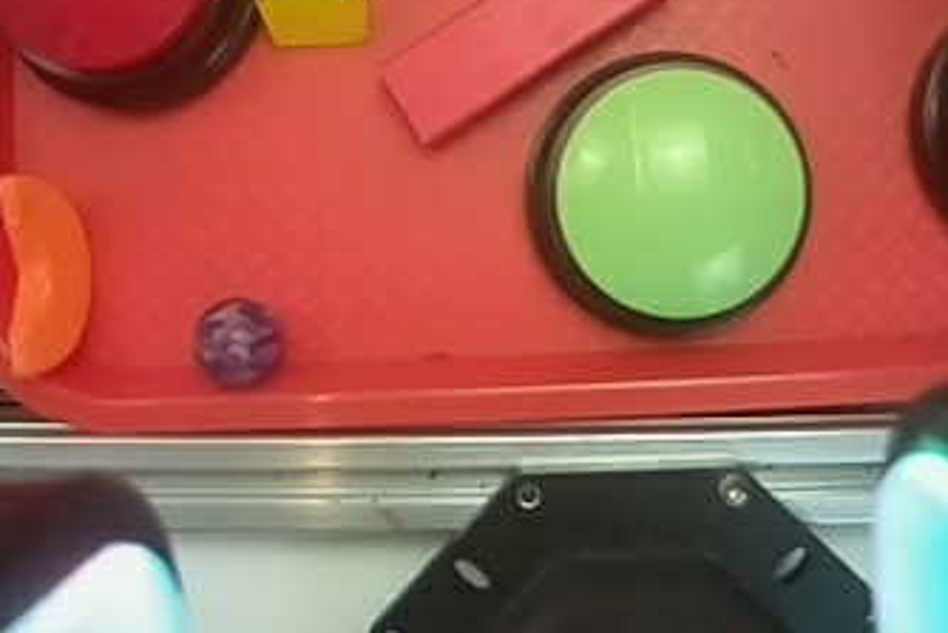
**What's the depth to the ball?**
~10.9 inches

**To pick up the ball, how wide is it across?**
~1.0 inches

